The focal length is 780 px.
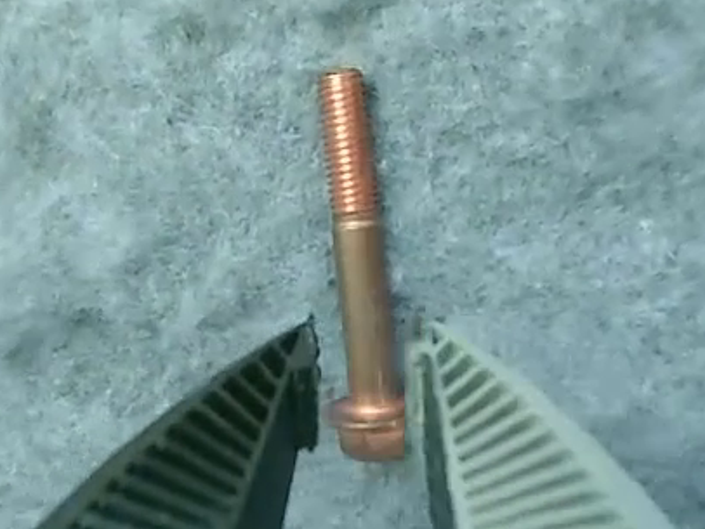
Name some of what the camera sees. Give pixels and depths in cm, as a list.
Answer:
- loose bolt (353, 252): 14.9 cm

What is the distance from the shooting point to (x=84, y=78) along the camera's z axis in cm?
15.2

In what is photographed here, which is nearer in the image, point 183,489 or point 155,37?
point 183,489

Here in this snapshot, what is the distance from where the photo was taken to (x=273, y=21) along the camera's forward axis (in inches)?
5.91

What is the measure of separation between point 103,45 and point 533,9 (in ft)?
0.274

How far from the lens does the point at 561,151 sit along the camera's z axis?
0.154m

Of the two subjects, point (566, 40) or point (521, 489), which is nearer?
point (521, 489)

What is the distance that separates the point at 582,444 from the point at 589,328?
0.069 metres

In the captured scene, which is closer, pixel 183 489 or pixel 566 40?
pixel 183 489

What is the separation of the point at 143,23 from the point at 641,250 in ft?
0.354

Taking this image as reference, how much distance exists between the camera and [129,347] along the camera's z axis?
160 millimetres

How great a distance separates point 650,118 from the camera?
0.502 ft

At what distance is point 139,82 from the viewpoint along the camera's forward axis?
0.152 meters

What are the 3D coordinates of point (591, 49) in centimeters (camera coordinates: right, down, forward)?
(4.6, -4.2, 15.1)

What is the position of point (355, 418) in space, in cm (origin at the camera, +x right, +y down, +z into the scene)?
(0.0, 2.9, 15.0)

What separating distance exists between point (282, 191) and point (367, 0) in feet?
0.133

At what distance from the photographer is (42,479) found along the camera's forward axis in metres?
0.164

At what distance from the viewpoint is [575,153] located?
0.154 metres
